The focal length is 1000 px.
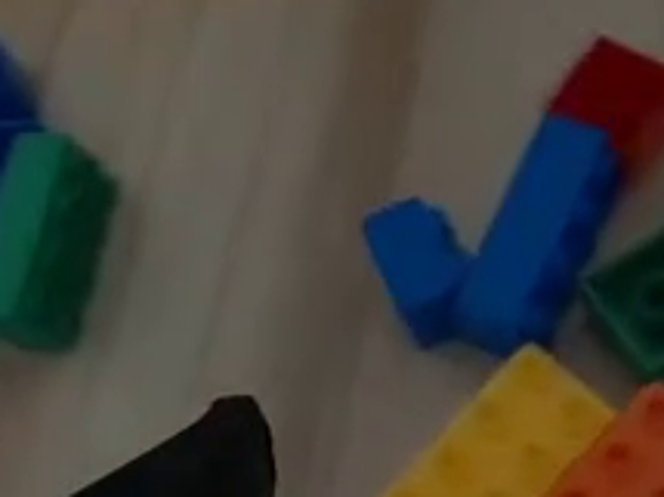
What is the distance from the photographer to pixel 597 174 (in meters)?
0.272

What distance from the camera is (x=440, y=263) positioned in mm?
272

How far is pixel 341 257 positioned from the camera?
0.319 m

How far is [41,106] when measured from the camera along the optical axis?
385mm

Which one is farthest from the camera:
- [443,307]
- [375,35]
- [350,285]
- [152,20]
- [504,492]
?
[152,20]

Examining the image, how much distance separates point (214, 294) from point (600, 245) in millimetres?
123

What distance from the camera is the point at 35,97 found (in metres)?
0.388

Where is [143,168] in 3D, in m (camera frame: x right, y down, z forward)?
(-0.064, -0.028, 0.358)

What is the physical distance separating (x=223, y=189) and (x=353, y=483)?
113 mm

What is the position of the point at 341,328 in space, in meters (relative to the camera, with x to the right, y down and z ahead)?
(0.004, 0.025, 0.308)

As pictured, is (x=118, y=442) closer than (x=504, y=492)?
No

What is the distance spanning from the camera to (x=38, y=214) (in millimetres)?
321

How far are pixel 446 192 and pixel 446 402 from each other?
69 mm

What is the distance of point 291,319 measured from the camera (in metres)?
0.315

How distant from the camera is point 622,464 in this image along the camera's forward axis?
245 mm

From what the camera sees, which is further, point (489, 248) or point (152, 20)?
point (152, 20)

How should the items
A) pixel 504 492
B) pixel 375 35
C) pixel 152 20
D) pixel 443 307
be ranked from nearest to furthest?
pixel 504 492 → pixel 443 307 → pixel 375 35 → pixel 152 20

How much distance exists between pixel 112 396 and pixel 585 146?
0.541ft

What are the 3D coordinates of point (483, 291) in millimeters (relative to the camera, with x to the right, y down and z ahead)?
(41, 12, 265)

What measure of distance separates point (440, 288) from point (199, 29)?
16.2 centimetres

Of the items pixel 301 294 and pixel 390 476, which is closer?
pixel 390 476

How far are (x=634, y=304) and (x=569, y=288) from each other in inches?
0.86

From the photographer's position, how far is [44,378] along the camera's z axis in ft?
1.093
